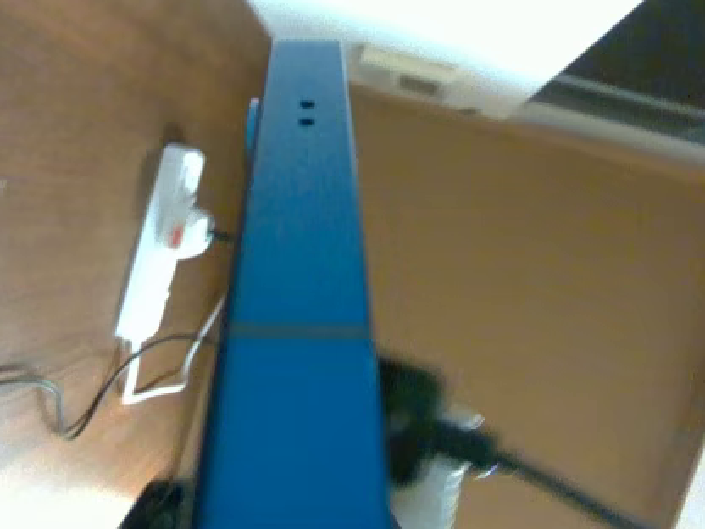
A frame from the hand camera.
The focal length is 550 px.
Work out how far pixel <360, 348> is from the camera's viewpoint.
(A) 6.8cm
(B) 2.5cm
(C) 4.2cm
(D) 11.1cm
A
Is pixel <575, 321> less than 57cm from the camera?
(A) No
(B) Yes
A
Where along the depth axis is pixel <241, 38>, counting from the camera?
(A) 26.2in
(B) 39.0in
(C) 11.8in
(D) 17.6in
A
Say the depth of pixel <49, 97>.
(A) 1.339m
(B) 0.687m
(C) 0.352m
C
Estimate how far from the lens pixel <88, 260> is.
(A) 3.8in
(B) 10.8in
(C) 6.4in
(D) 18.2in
D
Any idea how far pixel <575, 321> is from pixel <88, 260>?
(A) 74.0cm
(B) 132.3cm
A
